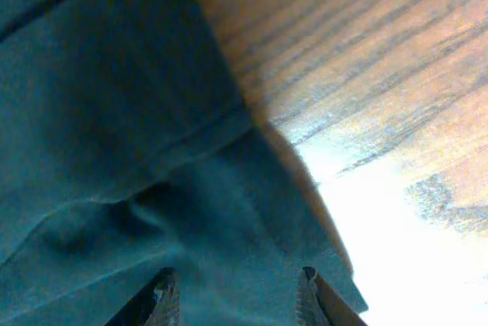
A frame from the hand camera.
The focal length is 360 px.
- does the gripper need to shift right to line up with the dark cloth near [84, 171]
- No.
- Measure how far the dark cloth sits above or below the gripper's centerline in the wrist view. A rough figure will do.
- Up 19 millimetres.
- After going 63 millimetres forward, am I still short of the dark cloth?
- No.
